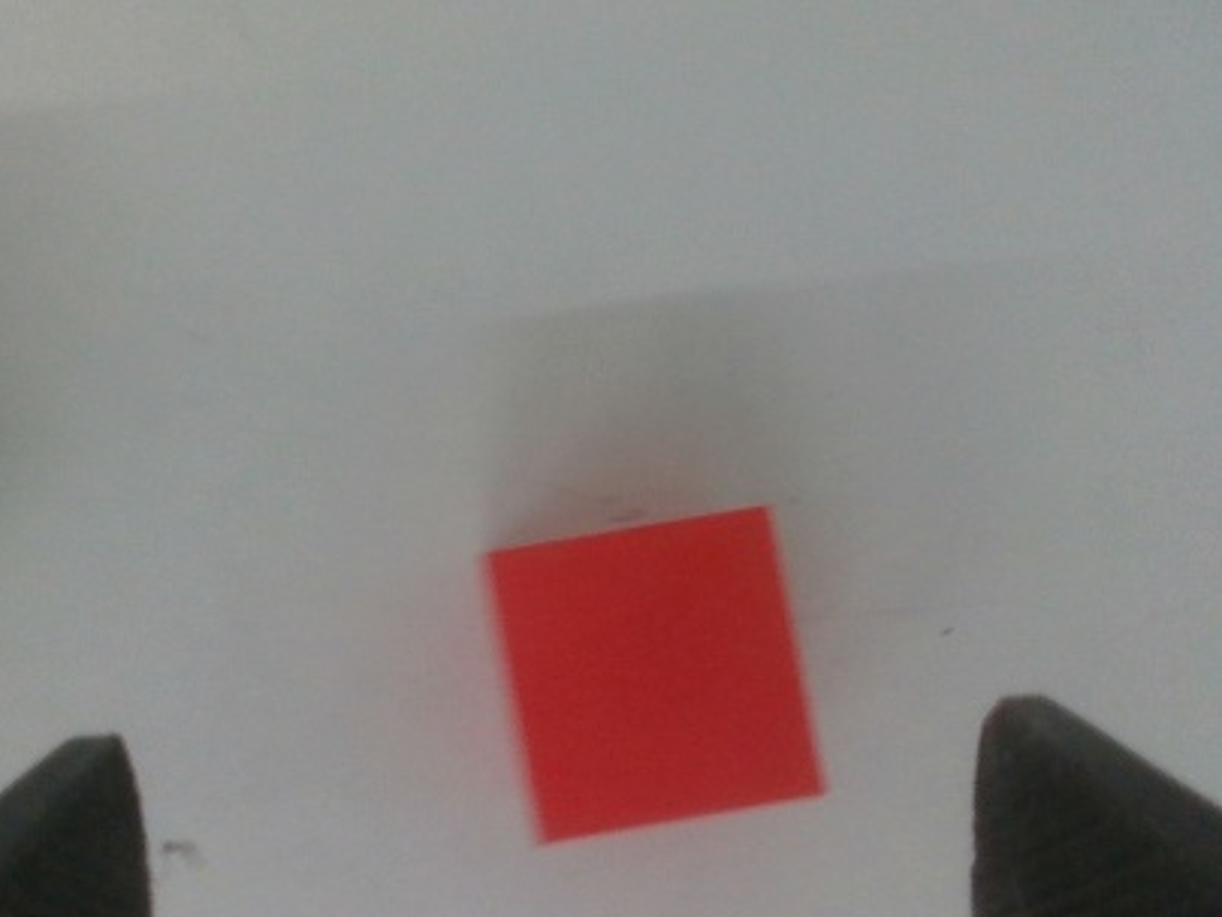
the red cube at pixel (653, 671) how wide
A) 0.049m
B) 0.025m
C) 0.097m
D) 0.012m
A)
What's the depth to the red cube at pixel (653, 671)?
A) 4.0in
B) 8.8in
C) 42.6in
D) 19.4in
B)
